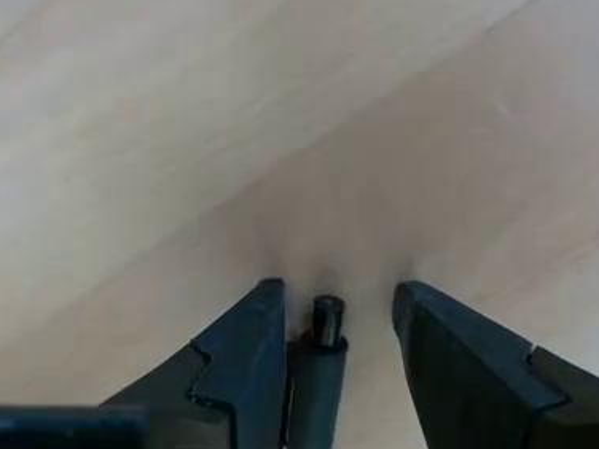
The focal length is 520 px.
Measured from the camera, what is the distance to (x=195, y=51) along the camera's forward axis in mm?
83

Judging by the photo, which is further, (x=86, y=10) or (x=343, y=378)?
(x=343, y=378)

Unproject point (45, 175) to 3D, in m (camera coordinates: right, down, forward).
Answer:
(-0.045, -0.009, 0.090)

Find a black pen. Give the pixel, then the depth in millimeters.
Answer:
[322, 336], 100 millimeters

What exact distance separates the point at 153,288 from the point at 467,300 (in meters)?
0.06

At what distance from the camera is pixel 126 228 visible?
9.3 centimetres

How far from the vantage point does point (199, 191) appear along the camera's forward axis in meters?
0.09

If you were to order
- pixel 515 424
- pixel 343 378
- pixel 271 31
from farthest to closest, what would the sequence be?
pixel 343 378 > pixel 271 31 > pixel 515 424

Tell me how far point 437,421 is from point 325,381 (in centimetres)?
2.5

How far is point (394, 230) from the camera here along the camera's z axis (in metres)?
0.09

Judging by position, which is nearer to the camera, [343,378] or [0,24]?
[0,24]

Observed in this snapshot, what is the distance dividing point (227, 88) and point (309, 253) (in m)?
0.03

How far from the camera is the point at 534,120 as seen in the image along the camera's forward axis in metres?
0.09

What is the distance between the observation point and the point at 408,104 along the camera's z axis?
0.09m

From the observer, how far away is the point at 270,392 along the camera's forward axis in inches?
3.35

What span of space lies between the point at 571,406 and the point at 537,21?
5.9 cm

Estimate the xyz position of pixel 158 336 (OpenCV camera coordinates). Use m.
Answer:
(-0.028, 0.022, 0.101)

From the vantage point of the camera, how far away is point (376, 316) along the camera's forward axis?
0.331 ft
